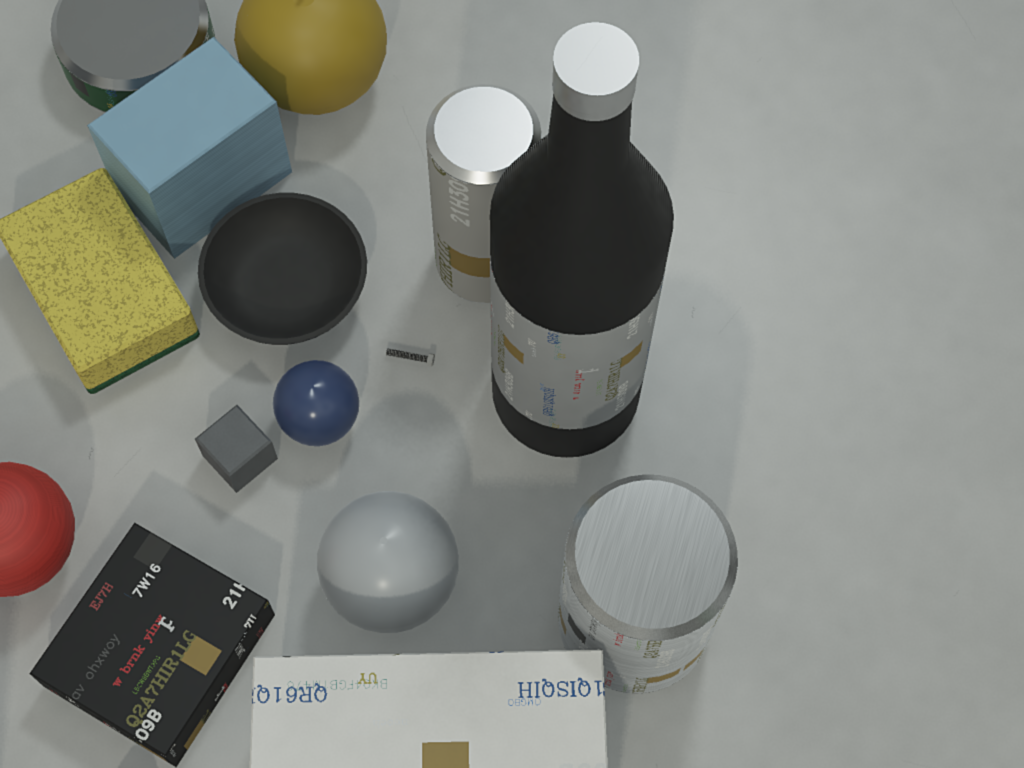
**Question:** Which object, the sponge near (98, 280) or the bottle near (578, 258), has more distance to the camera?
**Answer:** the sponge

**Question:** camera to the box near (154, 644) distance pls
(in cm) No need to be exact. Spell it out.
**Answer:** seventy-nine centimetres

**Question:** the depth at the point at (391, 505), in cm? No need to be exact. Spell it out.
**Answer:** seventy-nine centimetres

**Question:** Range to the ball near (387, 562), in cm? No need to be exact. Spell it out.
**Answer:** seventy-seven centimetres

**Question:** Give the depth of the point at (160, 649) relative to the camera. (in cm) No need to be exact. Spell it out.
**Answer:** seventy-nine centimetres

**Question:** Estimate the distance from the camera to the point at (346, 748). (in cm) No need to be exact. Spell it out.
**Answer:** seventy-two centimetres

